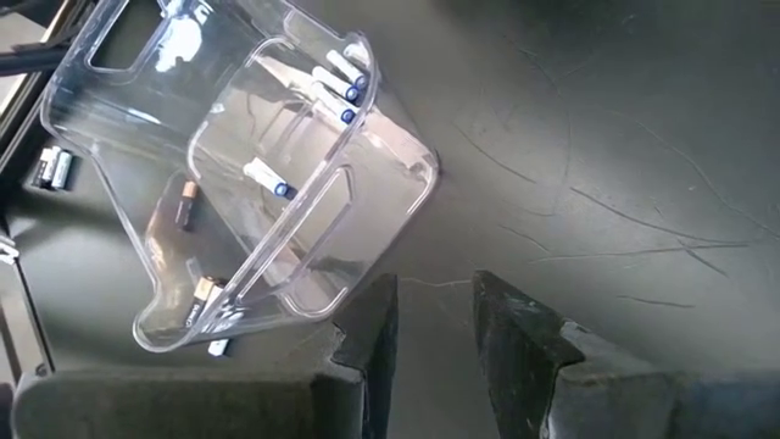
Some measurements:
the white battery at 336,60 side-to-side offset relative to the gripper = left by 5.6 cm
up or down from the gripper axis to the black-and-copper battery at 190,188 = down
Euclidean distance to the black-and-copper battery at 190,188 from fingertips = 30.4 cm
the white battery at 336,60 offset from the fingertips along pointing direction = 23.3 cm
